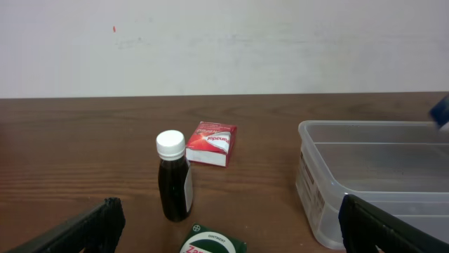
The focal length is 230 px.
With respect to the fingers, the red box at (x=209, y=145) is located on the left.
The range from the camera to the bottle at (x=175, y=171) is 10 inches.
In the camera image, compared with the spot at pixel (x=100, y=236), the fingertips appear higher.
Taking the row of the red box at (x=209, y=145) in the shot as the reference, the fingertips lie below it.
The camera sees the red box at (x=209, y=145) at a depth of 14 inches.
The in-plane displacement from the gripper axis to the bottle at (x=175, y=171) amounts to 2 inches to the left and 3 inches down.
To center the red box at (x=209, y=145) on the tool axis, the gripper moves 1 inch to the left and 5 inches down.
